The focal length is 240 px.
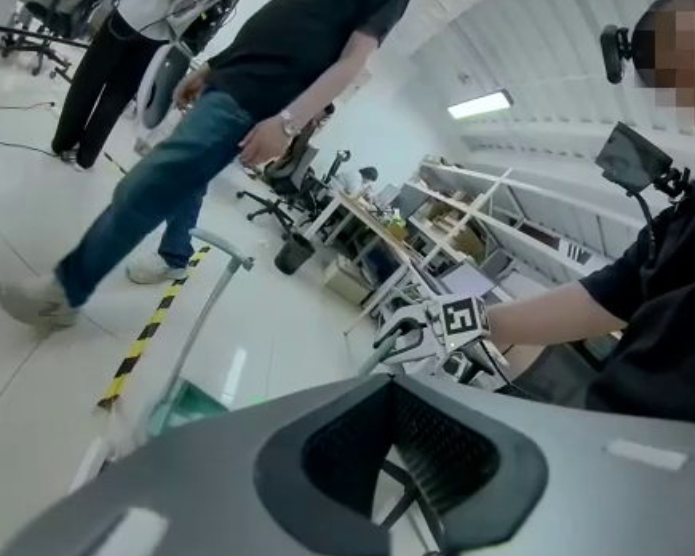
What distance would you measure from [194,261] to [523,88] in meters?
3.400

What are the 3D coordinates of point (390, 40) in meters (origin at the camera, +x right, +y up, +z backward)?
(0.503, 3.537, -2.601)

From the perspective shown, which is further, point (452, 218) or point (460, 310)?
point (452, 218)

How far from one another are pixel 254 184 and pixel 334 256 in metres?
1.408

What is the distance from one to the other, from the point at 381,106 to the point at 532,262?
10.047 ft

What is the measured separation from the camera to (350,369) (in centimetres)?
155.8

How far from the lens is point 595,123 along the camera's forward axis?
1.270m

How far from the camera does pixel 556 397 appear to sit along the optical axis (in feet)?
2.643

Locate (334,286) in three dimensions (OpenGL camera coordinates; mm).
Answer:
(-123, -84, -2296)

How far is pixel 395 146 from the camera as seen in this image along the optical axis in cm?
343.7

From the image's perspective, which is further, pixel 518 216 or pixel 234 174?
pixel 234 174

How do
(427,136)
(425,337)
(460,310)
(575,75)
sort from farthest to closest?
(427,136), (575,75), (425,337), (460,310)

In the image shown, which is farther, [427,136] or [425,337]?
[427,136]

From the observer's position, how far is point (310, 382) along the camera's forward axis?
4.082 feet

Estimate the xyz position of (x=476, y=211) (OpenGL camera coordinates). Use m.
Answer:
(1.200, 0.618, -1.987)

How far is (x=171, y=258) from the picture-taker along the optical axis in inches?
42.39

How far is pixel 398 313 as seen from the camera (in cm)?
43.1

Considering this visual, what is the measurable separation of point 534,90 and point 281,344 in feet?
10.727

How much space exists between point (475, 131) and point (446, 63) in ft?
3.922

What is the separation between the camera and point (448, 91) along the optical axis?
2.934 metres

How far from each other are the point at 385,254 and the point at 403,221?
3.237 feet

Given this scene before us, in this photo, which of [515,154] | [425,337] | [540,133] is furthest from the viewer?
[515,154]

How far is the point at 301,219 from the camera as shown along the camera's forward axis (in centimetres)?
291.5
